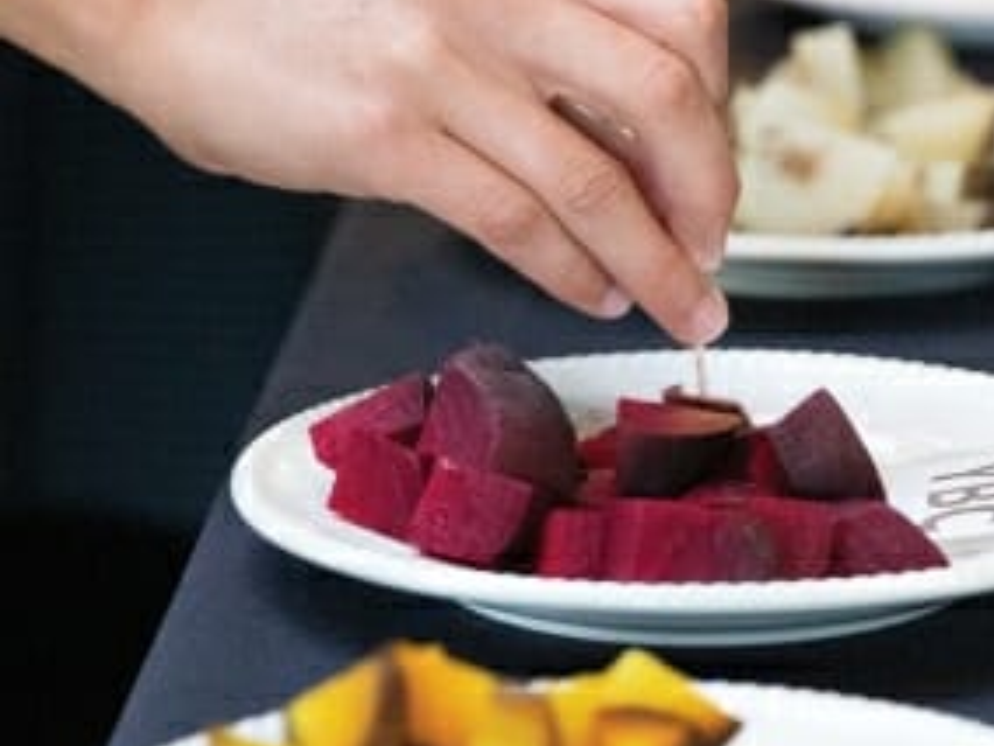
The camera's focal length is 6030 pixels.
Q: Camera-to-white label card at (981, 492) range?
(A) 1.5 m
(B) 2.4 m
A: A
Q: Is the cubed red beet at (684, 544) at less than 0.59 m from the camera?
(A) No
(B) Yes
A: A
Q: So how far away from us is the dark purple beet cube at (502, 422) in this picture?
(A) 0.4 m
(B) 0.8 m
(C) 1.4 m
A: C
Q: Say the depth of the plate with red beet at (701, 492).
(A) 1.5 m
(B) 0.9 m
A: A
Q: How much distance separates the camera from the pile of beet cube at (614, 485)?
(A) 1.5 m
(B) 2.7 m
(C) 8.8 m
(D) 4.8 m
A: A
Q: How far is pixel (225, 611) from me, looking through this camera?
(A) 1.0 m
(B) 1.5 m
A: B
